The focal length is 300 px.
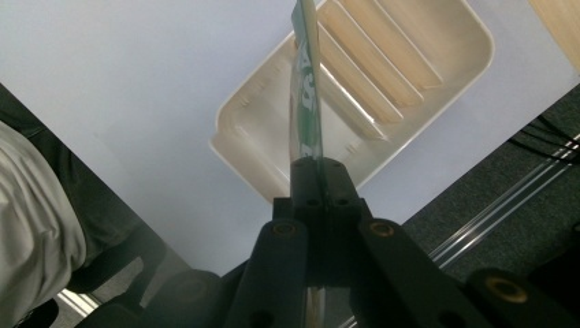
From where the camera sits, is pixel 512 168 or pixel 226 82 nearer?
pixel 226 82

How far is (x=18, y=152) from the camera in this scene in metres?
0.437

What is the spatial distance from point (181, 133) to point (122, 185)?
101 mm

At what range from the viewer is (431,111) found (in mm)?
264

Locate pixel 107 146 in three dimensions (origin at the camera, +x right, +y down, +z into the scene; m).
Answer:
(-0.217, -0.020, 0.353)

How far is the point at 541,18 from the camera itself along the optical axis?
12.80 inches

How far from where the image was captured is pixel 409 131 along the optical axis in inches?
10.56

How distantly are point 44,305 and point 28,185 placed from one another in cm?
28.4

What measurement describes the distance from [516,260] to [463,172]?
1132 mm

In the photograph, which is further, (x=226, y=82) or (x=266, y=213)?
(x=266, y=213)

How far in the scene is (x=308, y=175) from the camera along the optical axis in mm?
112

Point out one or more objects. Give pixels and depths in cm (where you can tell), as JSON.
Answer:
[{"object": "tray", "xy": [382, 82], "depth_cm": 31.4}, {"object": "packet", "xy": [305, 96]}]

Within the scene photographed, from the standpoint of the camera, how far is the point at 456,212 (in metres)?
1.132

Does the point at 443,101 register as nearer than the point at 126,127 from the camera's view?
Yes

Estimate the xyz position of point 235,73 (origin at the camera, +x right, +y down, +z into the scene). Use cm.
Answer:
(-6.0, -10.2, 33.4)

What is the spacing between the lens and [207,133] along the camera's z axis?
34.8cm

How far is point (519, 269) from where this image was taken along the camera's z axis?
3.883 ft

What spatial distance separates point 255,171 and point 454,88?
8.12 inches
